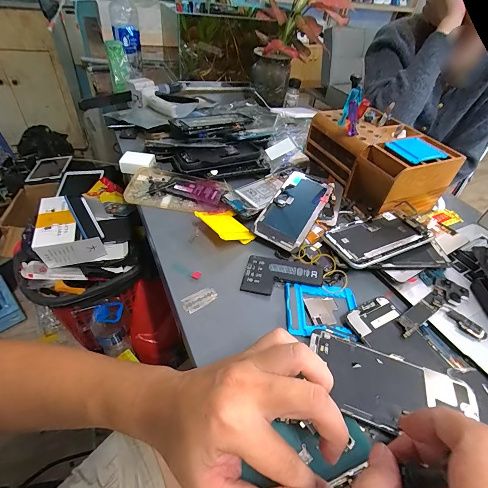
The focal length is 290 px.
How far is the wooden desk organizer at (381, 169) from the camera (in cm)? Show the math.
Edges: (310, 123), (444, 193)
Physical span ≈ 26.1 cm
Span in pixels = √((444 - 310)² + (193 - 123)²) = 151 px
Depth = focal length · physical span / span in pixels = 290 · 26.1 / 151 = 50.1 cm
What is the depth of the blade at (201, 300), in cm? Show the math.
Edges: (183, 308), (215, 291)
Physical span ≈ 4.3 cm
Span in pixels = √((215 - 183)² + (308 - 291)²) = 36 px
Depth = focal length · physical span / span in pixels = 290 · 4.3 / 36 = 34.6 cm
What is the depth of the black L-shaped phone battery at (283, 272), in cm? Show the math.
Edges: (244, 272), (322, 284)
Physical span ≈ 10.0 cm
Span in pixels = √((322 - 244)² + (284 - 272)²) = 79 px
Depth = focal length · physical span / span in pixels = 290 · 10.0 / 79 = 36.7 cm
